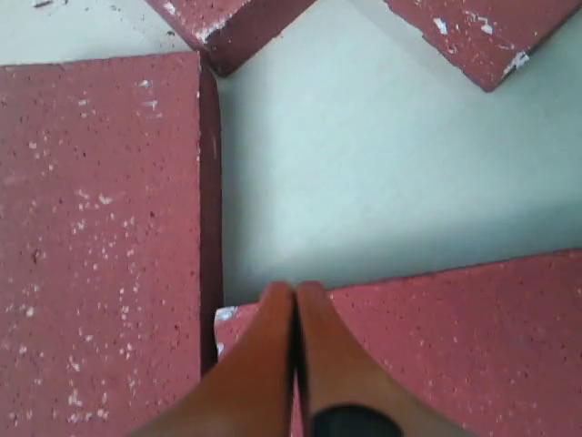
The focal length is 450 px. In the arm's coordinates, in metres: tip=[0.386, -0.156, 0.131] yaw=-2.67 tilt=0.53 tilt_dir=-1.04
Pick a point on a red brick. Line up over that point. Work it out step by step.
Red brick: at (231, 29)
Spot straight below the gripper: (300, 293)
Gap right in the image ≈ -0.039 m
Gap up in the image ≈ 0.147 m
Image right, in the arm's axes = (cos(yaw), sin(yaw)) = (cos(-2.67), sin(-2.67)) = (-0.891, -0.454)
Image up, in the arm's axes = (-sin(yaw), cos(yaw)) = (0.454, -0.891)
Move = gap right × image right + gap up × image up = -0.039 × (-0.891, -0.454) + 0.147 × (0.454, -0.891) = (0.101, -0.113) m
Target = tip + move = (0.386, -0.156) + (0.101, -0.113) = (0.487, -0.269) m
Distance to move = √(0.101² + (-0.113)²) = 0.152 m
Already lined up (within 0.02 m)? 0.152 ≥ 0.02, so no
